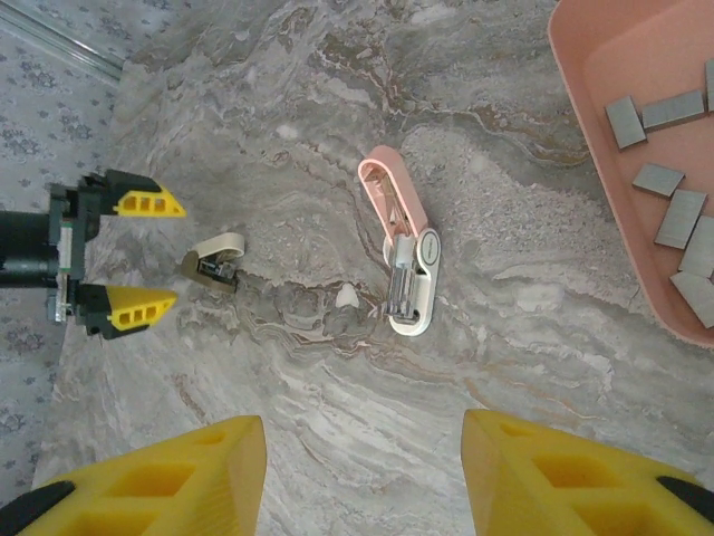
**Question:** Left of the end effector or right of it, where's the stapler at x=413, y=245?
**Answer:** I'm going with right.

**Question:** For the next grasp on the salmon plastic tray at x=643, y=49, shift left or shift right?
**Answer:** For the salmon plastic tray at x=643, y=49, it's right.

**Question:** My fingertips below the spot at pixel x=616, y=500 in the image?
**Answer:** Nope.

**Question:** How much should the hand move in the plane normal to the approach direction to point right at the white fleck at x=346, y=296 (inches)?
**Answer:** Shift 0.4 in left and 3.2 in down.

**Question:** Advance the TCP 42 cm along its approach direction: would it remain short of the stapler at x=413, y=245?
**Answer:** nope

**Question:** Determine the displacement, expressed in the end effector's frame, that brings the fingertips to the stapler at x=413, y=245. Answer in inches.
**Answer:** You'd move 1.3 in right, 1.1 in down and 6.9 in forward.

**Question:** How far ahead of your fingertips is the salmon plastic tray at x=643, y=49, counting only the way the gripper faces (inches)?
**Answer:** 7.2 in forward.

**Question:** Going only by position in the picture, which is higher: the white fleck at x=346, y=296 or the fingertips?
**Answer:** In the picture, the white fleck at x=346, y=296 appears higher than the fingertips.

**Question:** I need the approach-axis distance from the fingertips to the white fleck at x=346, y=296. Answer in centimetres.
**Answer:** Approximately 20.9 cm.

